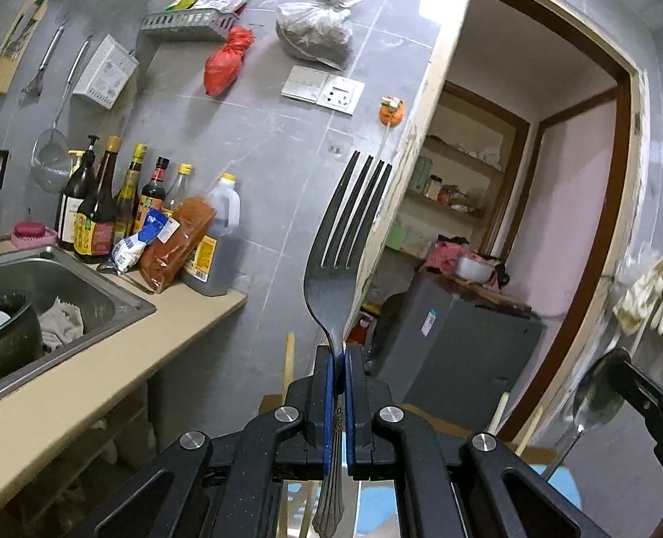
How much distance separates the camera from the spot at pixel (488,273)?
128.0 cm
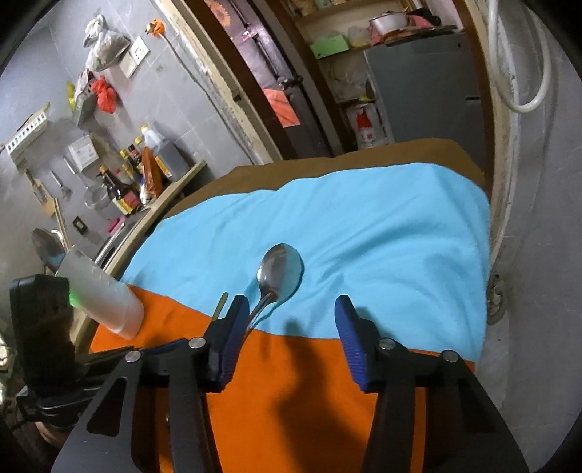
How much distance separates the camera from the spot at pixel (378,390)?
6.1 cm
